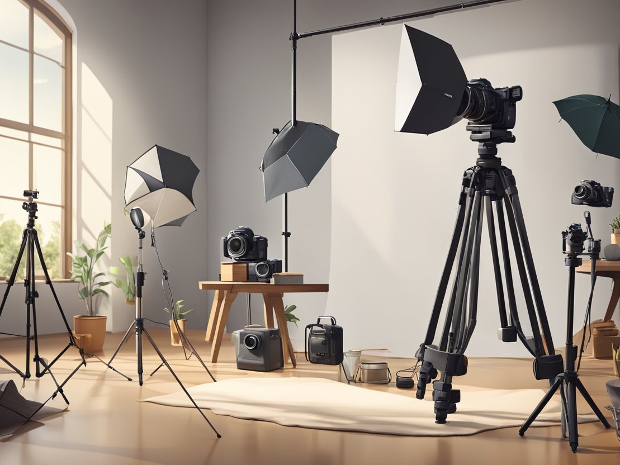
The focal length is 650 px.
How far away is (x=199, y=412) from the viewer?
3177mm

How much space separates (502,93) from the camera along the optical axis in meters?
2.80

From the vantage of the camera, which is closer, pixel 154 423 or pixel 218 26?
pixel 154 423

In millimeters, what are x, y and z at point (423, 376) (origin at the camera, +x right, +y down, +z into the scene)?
(490, 622, 2821)

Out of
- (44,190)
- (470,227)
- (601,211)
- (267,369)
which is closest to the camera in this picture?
(470,227)

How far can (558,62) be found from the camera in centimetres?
537

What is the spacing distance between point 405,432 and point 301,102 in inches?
184

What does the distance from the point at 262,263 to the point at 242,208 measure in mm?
2712

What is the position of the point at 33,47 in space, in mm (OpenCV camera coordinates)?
(-2786, -1864, 6598)

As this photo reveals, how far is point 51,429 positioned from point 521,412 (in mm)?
2183

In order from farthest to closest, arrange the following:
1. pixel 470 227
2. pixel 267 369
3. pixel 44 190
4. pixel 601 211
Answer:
pixel 44 190
pixel 601 211
pixel 267 369
pixel 470 227

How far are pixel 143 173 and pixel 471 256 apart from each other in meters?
1.95

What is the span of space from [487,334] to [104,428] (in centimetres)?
354

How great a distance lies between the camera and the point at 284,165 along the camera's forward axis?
175 inches

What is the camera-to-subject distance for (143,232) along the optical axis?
3.59m

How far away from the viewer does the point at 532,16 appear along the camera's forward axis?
5475 millimetres

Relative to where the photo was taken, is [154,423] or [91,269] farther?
[91,269]

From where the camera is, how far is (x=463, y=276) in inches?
108

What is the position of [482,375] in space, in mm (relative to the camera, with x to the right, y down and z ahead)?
(1165, 967, 4403)

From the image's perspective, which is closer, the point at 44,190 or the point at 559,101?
the point at 559,101

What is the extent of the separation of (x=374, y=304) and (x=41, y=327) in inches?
127

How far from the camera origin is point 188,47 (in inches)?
300

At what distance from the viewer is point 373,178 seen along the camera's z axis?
19.5ft
